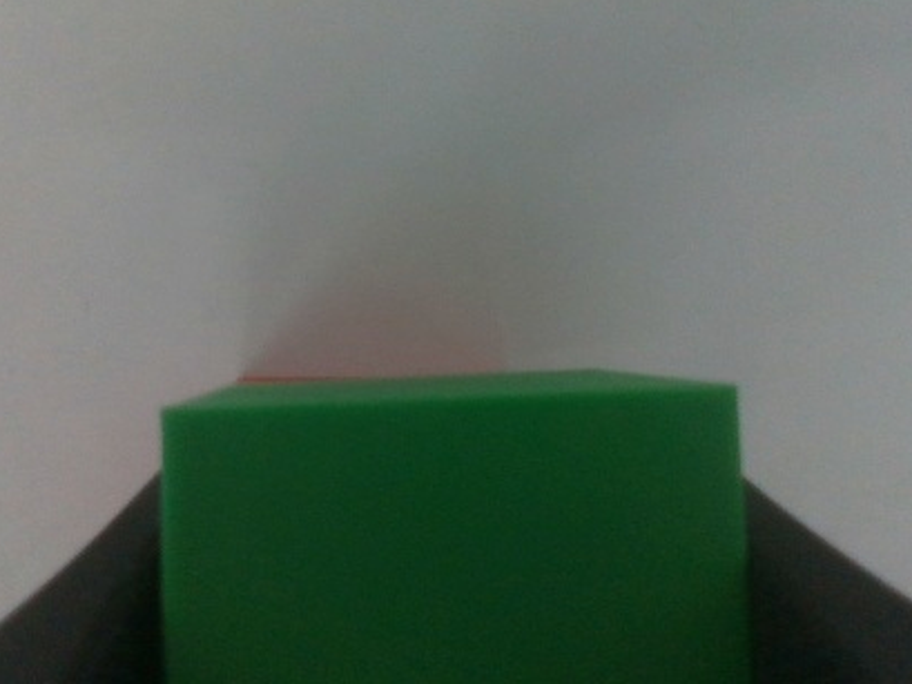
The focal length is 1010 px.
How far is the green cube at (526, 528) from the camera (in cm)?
9.6
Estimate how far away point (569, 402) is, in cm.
10.9
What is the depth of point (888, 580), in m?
0.190
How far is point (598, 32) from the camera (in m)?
0.190
